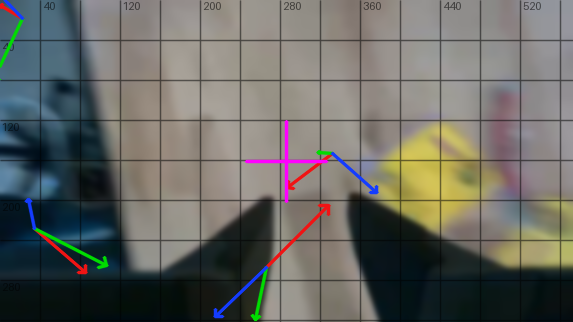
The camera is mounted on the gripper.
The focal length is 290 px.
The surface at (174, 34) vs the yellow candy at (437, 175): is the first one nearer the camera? No.
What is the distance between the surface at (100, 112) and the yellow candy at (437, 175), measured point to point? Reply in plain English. Measured point to point, the surface at (100, 112) and the yellow candy at (437, 175) are 34.2 centimeters apart.
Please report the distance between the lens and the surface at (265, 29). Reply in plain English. In this image, the depth of the surface at (265, 29) is roughly 27.5 centimeters.
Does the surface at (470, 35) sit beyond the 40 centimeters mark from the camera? No.
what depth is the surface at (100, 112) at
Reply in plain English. From where the picture was taken, the surface at (100, 112) is about 31.4 centimeters away.
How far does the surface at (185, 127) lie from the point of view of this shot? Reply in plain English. The z-distance from the camera to the surface at (185, 127) is 29.0 centimeters.
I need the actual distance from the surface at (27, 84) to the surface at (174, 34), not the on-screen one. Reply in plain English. Straight-line distance, the surface at (27, 84) to the surface at (174, 34): 19.6 centimeters.
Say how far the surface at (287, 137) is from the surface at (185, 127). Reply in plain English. The surface at (287, 137) and the surface at (185, 127) are 10.5 centimeters apart.
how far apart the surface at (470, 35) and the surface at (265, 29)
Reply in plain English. The direct distance between the surface at (470, 35) and the surface at (265, 29) works out to 17.6 centimeters.
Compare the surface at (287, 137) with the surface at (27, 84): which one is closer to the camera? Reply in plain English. Of the surface at (287, 137) and the surface at (27, 84), nearest the camera position is the surface at (287, 137).
